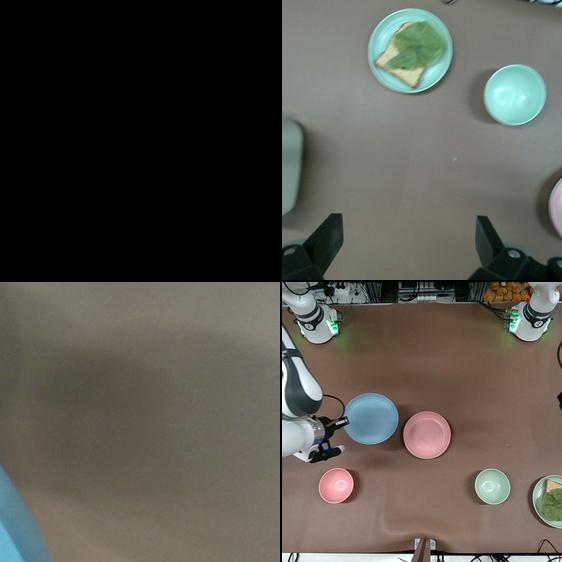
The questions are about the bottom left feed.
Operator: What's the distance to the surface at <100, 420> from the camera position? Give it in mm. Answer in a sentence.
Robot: The surface at <100, 420> is at a depth of 325 millimetres.
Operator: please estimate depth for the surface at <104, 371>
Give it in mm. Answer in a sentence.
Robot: From the lens, the surface at <104, 371> is about 308 millimetres away.
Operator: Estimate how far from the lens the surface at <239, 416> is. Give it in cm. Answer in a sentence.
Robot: The camera sees the surface at <239, 416> at a depth of 30.1 centimetres.
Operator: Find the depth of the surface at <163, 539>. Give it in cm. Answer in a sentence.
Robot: The estimated depth of the surface at <163, 539> from the camera is 35.8 centimetres.
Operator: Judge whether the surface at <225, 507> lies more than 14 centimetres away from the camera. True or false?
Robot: true
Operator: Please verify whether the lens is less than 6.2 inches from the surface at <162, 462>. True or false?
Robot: false
